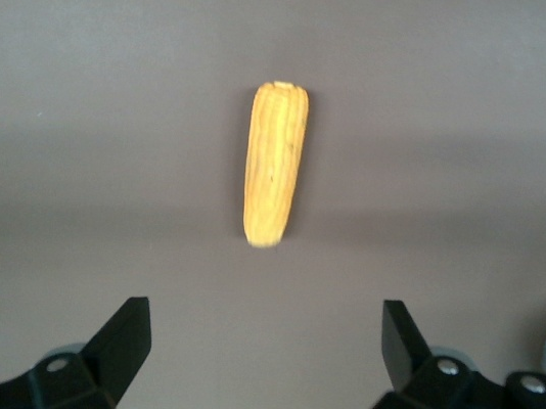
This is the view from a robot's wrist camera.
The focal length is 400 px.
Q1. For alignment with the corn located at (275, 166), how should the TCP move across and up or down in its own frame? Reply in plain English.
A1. Move 6 mm to the left and 36 mm up.

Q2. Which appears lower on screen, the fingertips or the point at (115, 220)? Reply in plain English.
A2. The fingertips are lower in the picture.

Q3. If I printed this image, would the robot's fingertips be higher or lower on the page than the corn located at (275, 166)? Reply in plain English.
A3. In the image, the robot's fingertips appear lower than the corn located at (275, 166).

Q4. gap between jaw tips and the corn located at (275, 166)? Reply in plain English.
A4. About 200 mm straight-line.

